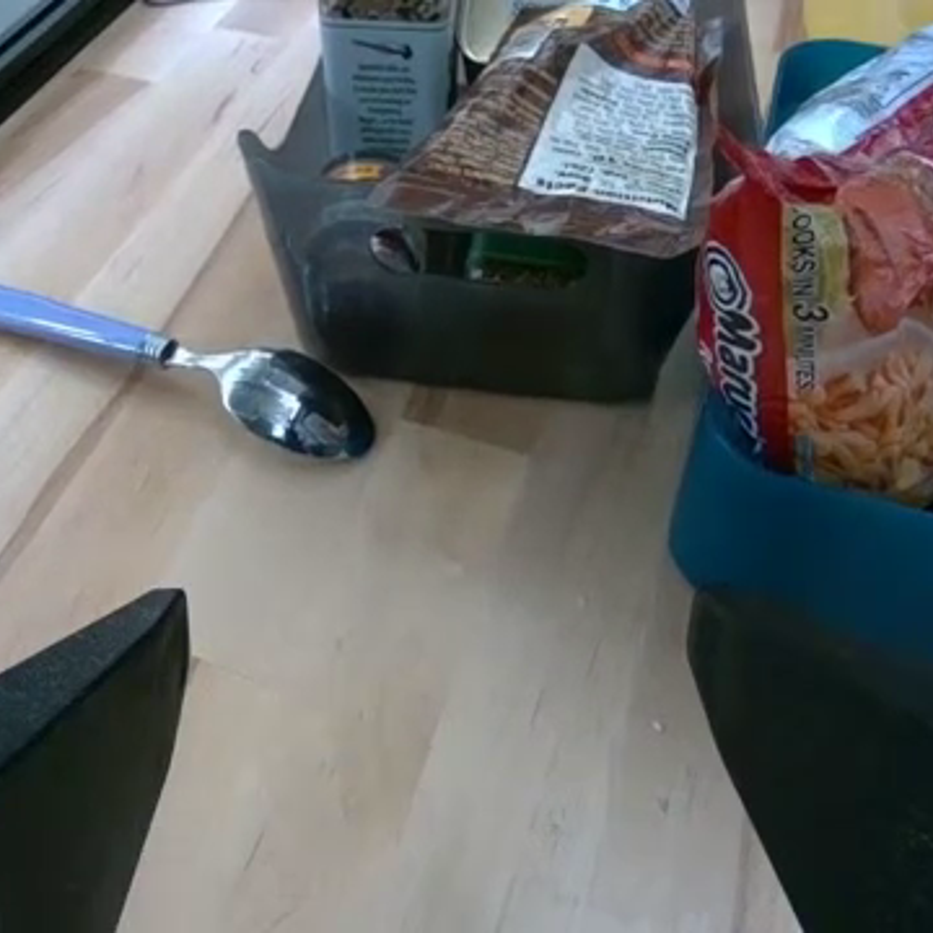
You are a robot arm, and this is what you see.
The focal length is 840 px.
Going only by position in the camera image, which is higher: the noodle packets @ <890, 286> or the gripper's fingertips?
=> The noodle packets @ <890, 286> is higher in the camera image.
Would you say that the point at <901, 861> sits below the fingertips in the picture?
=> Yes.
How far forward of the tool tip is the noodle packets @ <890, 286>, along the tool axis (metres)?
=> Roughly 0.061 m.
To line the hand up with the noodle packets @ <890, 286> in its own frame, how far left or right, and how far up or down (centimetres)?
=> You'd move 8.7 cm to the right and 3.5 cm up.
